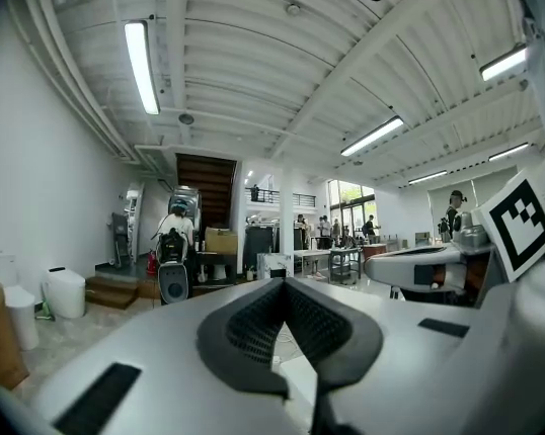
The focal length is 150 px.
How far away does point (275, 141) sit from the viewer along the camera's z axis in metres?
2.737

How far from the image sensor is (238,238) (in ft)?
9.485

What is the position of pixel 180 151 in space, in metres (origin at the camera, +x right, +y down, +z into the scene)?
(-1.763, -1.230, 2.531)

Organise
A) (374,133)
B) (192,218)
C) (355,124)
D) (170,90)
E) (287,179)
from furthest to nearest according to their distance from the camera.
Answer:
1. (287,179)
2. (192,218)
3. (355,124)
4. (374,133)
5. (170,90)

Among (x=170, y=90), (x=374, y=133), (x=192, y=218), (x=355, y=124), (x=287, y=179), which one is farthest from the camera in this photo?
(x=287, y=179)

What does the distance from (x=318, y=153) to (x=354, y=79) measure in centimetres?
188.4

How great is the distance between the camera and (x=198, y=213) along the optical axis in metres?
2.745

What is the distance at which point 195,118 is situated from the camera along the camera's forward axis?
2.052 metres

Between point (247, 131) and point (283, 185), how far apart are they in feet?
4.254

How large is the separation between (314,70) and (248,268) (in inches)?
128.81

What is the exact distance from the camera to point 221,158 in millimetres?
3106

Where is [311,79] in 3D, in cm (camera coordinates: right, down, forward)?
(44.4, -163.7, 136.5)

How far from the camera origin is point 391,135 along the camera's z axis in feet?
7.061

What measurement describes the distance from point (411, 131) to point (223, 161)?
385.4cm

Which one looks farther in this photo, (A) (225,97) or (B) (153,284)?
(B) (153,284)

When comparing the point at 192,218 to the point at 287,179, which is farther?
the point at 287,179

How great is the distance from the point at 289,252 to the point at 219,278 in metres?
1.390

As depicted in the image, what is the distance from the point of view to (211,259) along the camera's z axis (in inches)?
81.86

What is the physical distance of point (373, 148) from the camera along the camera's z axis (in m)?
2.690

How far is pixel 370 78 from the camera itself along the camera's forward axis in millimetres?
1178

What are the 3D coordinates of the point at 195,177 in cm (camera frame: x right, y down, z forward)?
(-180.2, -90.1, 327.7)

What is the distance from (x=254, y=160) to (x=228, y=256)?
1944 millimetres
